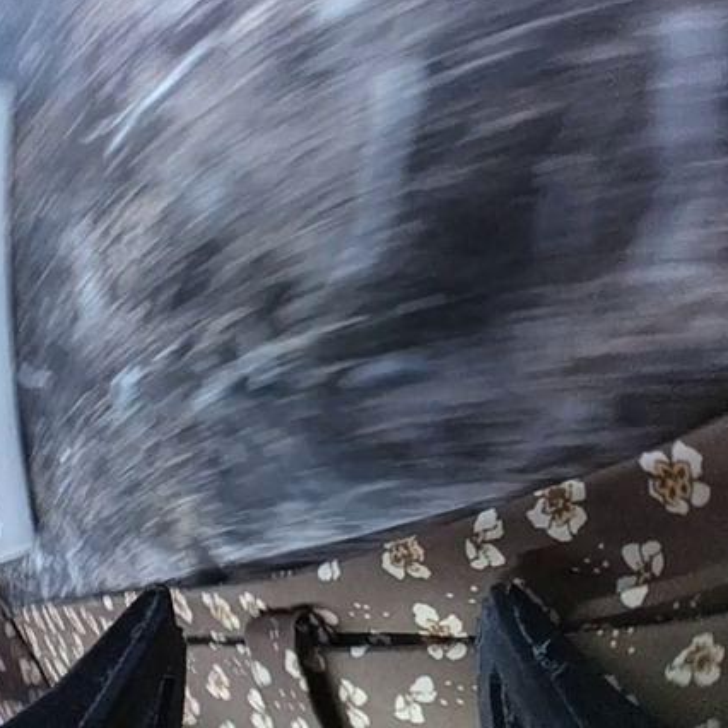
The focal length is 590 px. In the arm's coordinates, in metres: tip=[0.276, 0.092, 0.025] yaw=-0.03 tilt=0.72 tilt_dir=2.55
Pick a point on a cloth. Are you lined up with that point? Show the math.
Cloth: at (715, 566)
Going straight down, the gripper lands at: (390, 570)
Gap right in the image: about 0.061 m
Gap up in the image: about 0.016 m
Image right, in the arm's axes = (cos(yaw), sin(yaw)) = (cos(-0.03), sin(-0.03)) = (1.000, -0.030)
Image up, in the arm's axes = (-sin(yaw), cos(yaw)) = (0.030, 1.000)
Move = gap right * image right + gap up * image up = 0.061 * (1.000, -0.030) + 0.016 * (0.030, 1.000) = (0.061, 0.014) m
New position = tip + move = (0.276, 0.092) + (0.061, 0.014) = (0.337, 0.106) m
Distance to move = sqrt(0.061^2 + 0.014^2) = 0.063 m
Lined up (within 0.02 m)? 0.063 >= 0.02, so no
